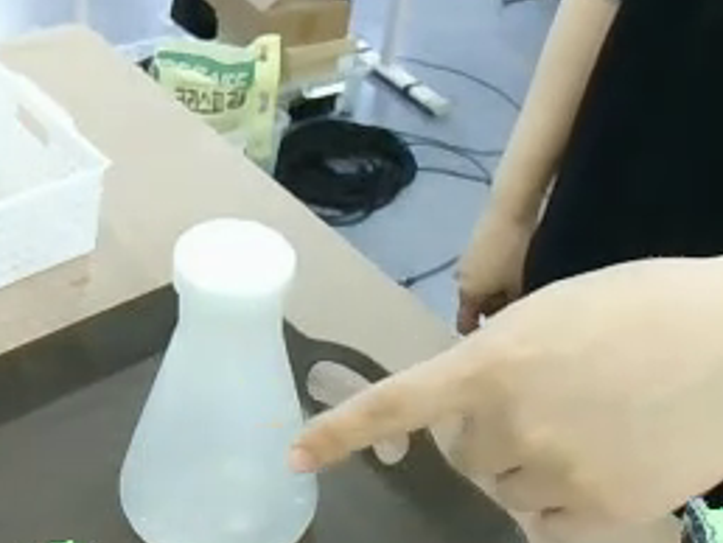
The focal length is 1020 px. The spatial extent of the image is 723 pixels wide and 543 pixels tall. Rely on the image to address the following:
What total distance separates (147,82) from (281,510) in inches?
20.54

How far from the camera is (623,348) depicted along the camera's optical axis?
11.79 inches

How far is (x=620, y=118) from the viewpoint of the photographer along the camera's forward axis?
0.61 m

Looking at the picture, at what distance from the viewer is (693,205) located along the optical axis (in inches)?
22.35

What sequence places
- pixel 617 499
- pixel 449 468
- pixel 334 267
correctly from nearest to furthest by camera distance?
1. pixel 617 499
2. pixel 449 468
3. pixel 334 267

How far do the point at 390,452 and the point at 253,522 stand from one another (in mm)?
116

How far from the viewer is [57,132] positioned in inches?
27.04

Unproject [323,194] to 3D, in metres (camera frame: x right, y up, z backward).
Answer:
(-0.088, 0.179, -2.350)

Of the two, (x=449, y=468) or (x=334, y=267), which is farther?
(x=334, y=267)

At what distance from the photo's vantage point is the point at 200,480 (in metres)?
0.46

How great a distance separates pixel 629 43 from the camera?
58.8 centimetres

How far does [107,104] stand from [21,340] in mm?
303

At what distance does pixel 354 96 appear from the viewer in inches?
110.54

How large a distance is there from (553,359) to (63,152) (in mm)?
478

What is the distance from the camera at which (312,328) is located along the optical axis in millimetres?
662

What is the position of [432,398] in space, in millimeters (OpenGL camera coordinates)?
(23, -41, -328)

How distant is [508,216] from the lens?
2.403ft

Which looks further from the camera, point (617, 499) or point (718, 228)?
point (718, 228)

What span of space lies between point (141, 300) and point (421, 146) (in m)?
2.07

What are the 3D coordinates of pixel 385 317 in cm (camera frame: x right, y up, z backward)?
(1.6, -3.1, -68.2)

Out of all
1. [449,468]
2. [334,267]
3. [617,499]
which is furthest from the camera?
[334,267]

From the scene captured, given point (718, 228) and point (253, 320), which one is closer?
point (253, 320)

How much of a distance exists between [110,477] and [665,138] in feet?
1.22
